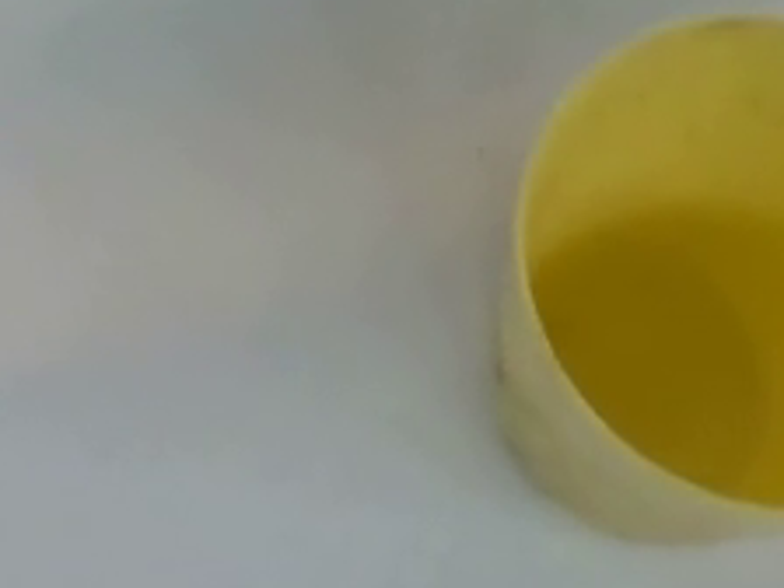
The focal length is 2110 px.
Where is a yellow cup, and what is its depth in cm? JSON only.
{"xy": [757, 320], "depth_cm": 40.0}
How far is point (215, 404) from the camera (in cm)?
39.2
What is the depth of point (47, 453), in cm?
38.5
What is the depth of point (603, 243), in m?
0.399
